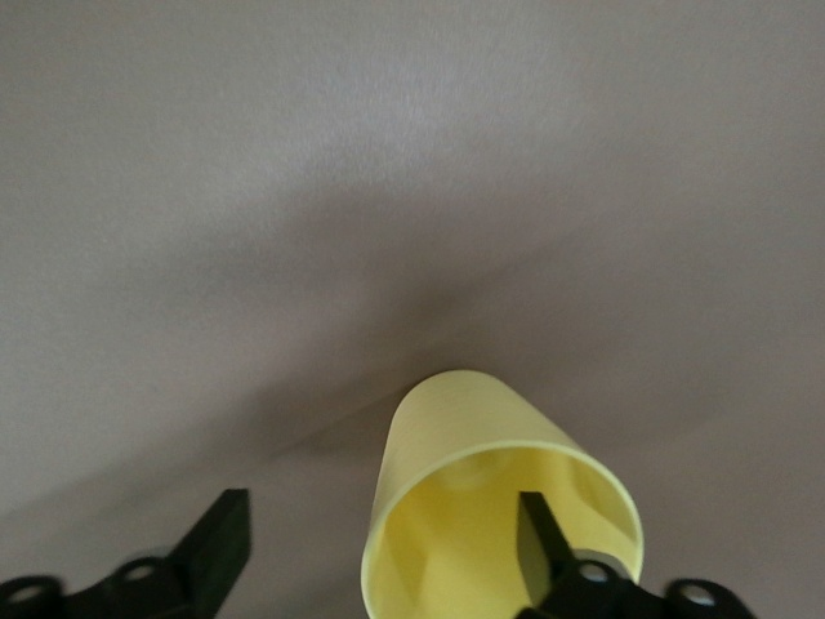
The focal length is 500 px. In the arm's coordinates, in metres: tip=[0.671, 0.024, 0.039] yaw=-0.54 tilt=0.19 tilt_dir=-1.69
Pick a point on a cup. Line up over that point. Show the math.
Cup: pixel (453, 426)
Going straight down, the gripper lands at: (385, 504)
Offset right in the picture ~ 0.021 m
Offset up in the picture ~ 0.035 m
Picture right, in the arm's axes = (cos(yaw), sin(yaw)) = (cos(-0.54), sin(-0.54)) = (0.858, -0.514)
Picture up, in the arm's axes = (-sin(yaw), cos(yaw)) = (0.514, 0.858)
Move = offset right * picture right + offset up * picture up = 0.021 * (0.858, -0.514) + 0.035 * (0.514, 0.858) = (0.036, 0.019) m
Goal = tip + move = (0.671, 0.024) + (0.036, 0.019) = (0.707, 0.043) m
Distance to move = sqrt(0.036**2 + 0.019**2) = 0.041 m
Lined up before moving (within 0.02 m)? 0.041 >= 0.02, so no
